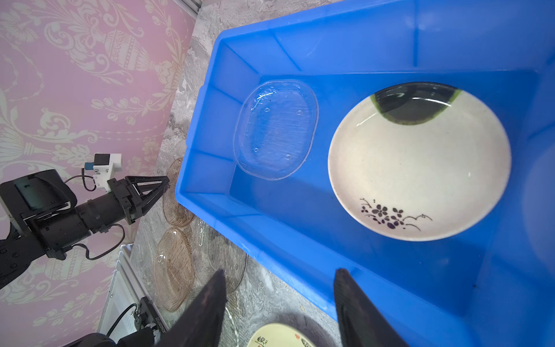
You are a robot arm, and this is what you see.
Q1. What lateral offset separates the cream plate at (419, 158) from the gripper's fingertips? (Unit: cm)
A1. Right by 14.5 centimetres

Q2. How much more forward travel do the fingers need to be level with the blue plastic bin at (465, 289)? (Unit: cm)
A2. Roughly 4.9 centimetres

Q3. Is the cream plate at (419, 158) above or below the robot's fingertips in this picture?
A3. Above

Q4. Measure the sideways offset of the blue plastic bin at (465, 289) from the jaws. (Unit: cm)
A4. Right by 16.6 centimetres

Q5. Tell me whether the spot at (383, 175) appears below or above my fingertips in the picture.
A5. Above

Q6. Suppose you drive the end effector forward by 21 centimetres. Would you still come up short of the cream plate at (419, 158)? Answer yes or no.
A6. No

